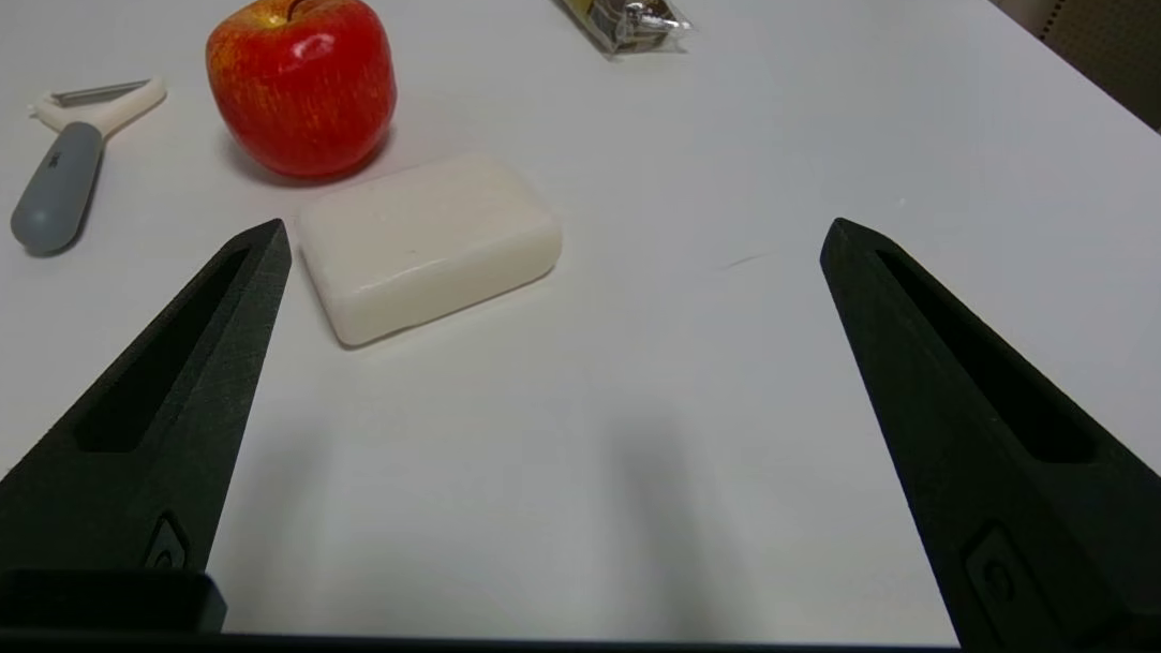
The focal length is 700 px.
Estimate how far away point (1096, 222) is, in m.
0.293
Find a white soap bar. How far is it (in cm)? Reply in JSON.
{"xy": [429, 247], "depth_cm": 25.8}
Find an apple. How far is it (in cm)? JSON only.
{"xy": [302, 82], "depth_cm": 28.7}
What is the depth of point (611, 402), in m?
0.239
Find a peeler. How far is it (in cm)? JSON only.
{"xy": [71, 171], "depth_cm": 32.7}
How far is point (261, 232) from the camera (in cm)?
13.2
